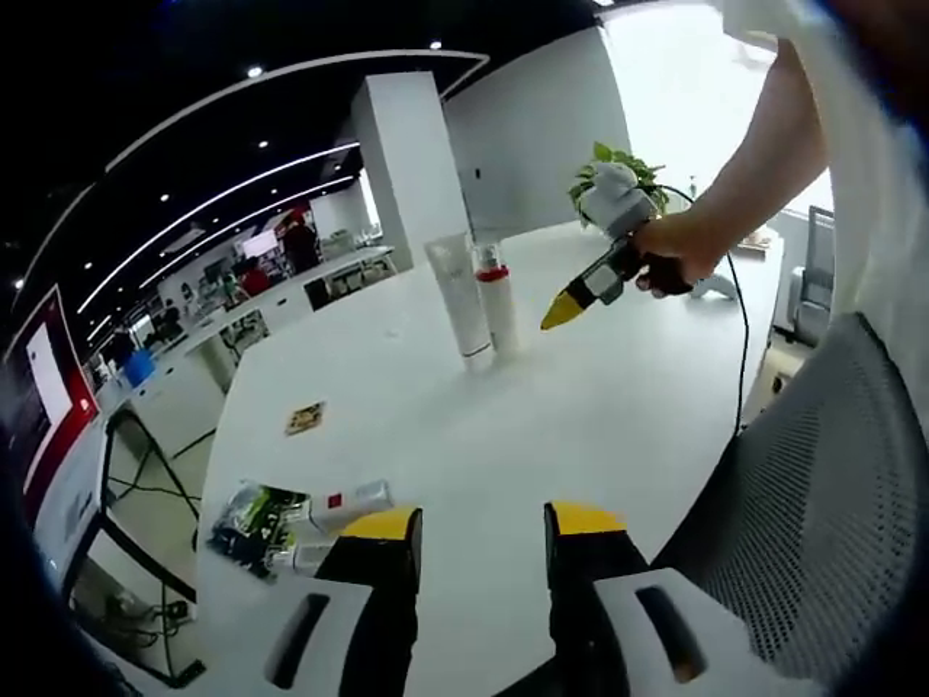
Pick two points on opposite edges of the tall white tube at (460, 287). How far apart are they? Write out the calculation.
Physical size ≈ 15.9 cm
Opposite edges: (443, 236), (482, 351)
Apparent size = √((482 − 443)² + (351 − 236)²) = 121 px
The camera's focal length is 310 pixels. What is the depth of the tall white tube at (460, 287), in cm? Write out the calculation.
Depth = focal length × physical size ÷ apparent size = 310 × 15.9 ÷ 121 = 40.7 cm
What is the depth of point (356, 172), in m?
4.506
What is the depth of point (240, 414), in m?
0.468
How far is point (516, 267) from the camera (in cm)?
87.6
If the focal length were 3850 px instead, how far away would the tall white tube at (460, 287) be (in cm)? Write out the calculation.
Depth = focal length × physical size ÷ apparent size = 3850 × 15.9 ÷ 121 = 505.9 cm
